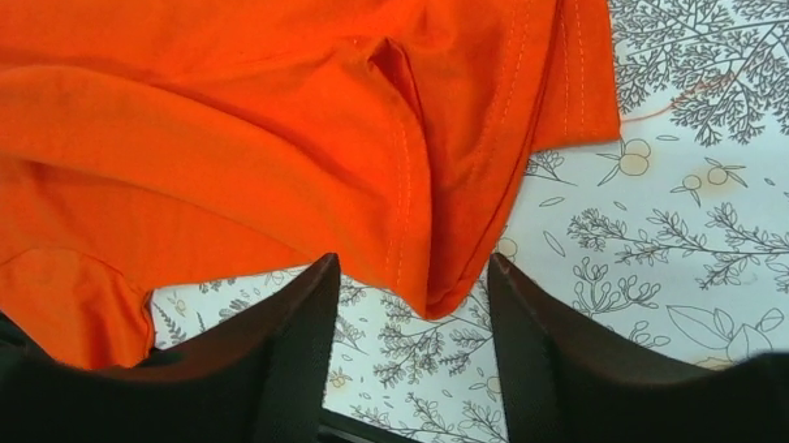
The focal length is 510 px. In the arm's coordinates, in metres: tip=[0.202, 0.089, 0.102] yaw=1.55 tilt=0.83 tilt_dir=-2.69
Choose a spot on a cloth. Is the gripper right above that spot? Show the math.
Cloth: at (253, 106)
Spot straight below the gripper: (503, 213)
Error right in the image ≈ -0.137 m
Error up in the image ≈ 0.048 m
Image right, in the arm's axes = (cos(yaw), sin(yaw)) = (cos(1.55), sin(1.55)) = (0.021, 1.000)
Image up, in the arm's axes = (-sin(yaw), cos(yaw)) = (-1.000, 0.021)
Move = error right × image right + error up × image up = -0.137 × (0.021, 1.000) + 0.048 × (-1.000, 0.021) = (-0.051, -0.136) m
Goal = tip + move = (0.202, 0.089) + (-0.051, -0.136) = (0.151, -0.047) m
Distance to move = √((-0.051)² + (-0.136)²) = 0.145 m
Lined up (within 0.02 m)? 0.145 ≥ 0.02, so no
